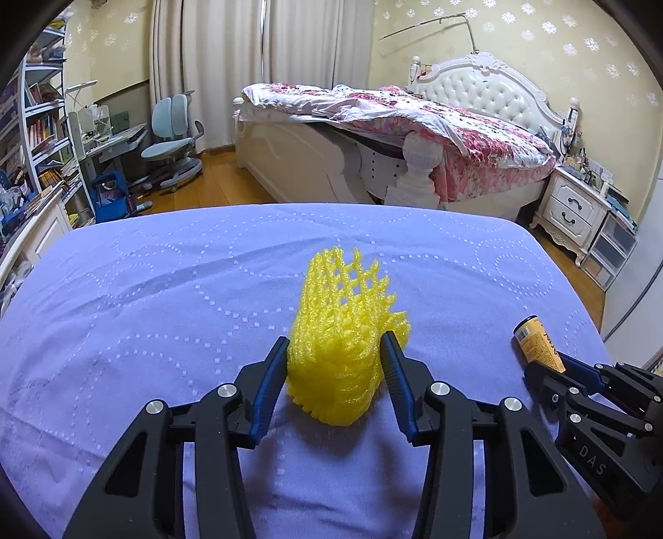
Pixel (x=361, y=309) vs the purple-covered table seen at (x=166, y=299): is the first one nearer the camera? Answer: yep
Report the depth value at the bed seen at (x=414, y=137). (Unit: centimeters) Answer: It's about 45.6 cm away.
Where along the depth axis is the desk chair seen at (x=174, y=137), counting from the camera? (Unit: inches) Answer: Close to 64.5 in.
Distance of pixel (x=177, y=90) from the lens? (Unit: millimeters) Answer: The camera is 1526 mm from pixel (x=177, y=90).
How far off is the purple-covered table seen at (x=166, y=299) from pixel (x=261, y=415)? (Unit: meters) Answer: Just about 0.152 m.
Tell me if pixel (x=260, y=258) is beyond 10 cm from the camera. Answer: yep
